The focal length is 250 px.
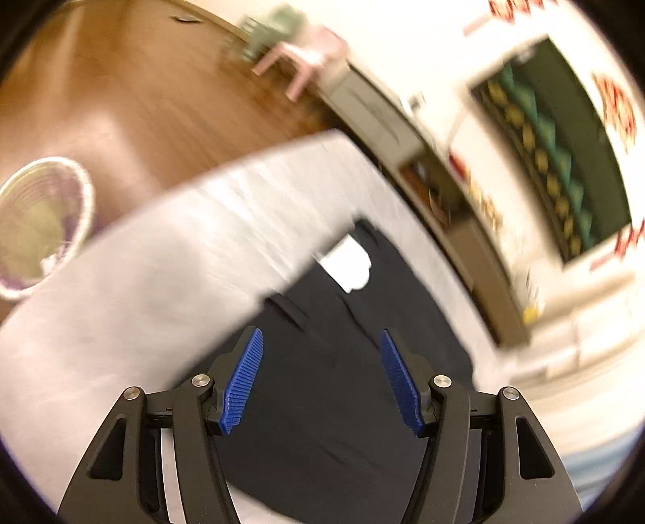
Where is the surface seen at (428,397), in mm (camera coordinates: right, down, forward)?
(35, 42, 67)

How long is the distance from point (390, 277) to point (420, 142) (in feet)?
4.050

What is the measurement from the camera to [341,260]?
32.9 centimetres

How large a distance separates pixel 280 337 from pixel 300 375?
0.140 ft

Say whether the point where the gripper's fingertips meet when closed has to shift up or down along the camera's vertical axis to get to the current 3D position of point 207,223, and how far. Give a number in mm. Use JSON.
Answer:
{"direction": "up", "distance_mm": 82}

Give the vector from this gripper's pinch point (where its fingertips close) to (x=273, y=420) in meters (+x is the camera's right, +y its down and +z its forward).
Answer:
(-0.042, 0.103, 0.062)

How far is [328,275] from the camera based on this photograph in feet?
0.997

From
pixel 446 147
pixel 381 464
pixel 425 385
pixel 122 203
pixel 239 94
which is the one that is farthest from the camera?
pixel 446 147

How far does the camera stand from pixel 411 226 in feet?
1.694

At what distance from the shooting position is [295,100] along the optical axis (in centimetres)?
142.6

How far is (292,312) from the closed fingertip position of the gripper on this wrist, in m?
0.125

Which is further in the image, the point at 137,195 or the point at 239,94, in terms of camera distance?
the point at 239,94

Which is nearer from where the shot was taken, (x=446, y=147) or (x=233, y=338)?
(x=233, y=338)

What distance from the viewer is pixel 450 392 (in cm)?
6.5

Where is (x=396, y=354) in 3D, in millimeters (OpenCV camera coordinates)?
(30, 34, 91)

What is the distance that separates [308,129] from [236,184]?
1305 millimetres

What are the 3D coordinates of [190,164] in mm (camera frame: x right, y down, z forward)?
(-482, -387, 781)

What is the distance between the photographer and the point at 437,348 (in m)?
0.381

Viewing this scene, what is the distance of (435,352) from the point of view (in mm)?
372

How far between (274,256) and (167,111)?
3.429 ft

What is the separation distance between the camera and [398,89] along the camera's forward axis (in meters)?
1.358

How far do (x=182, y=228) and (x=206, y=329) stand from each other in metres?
0.103

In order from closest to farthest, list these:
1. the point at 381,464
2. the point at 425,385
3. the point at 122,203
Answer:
the point at 425,385, the point at 381,464, the point at 122,203

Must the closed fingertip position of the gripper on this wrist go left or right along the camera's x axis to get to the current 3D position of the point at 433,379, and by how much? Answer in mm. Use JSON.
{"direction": "right", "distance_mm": 39}

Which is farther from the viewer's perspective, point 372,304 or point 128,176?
point 128,176

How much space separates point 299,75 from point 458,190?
1333 millimetres

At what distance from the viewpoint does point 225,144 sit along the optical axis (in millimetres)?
916
